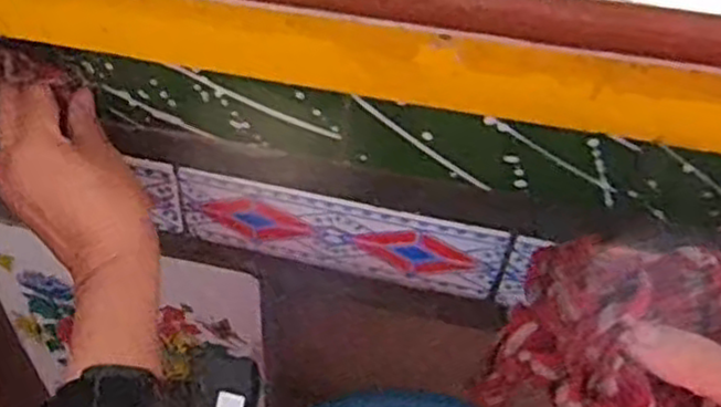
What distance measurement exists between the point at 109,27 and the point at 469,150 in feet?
0.67

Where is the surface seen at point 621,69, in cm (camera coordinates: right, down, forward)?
(10.7, -5.7, 35.6)

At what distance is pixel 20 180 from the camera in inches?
15.21

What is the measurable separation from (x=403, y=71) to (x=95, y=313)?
0.19 metres

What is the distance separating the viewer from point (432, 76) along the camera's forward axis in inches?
14.97

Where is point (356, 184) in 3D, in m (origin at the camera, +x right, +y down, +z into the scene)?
(-0.004, -0.012, 0.481)

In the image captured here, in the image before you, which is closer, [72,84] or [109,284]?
[109,284]

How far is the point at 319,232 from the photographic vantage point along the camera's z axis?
19.45 inches

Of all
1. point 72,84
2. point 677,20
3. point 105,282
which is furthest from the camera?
point 72,84

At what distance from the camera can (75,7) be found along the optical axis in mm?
382

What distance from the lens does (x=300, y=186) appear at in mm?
485

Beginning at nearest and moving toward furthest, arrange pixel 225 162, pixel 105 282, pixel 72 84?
pixel 105 282, pixel 72 84, pixel 225 162

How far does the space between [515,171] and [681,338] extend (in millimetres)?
137

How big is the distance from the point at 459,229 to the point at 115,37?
220mm

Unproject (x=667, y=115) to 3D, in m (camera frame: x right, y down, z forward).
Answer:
(0.133, -0.039, 0.378)

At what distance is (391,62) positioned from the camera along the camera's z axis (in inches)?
14.87

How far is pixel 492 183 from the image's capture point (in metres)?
0.46

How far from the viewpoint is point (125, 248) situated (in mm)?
389

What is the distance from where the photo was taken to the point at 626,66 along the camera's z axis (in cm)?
35.5

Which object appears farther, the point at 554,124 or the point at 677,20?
the point at 554,124

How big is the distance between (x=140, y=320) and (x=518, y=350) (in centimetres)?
18.0

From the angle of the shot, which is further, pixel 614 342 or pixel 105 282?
pixel 105 282
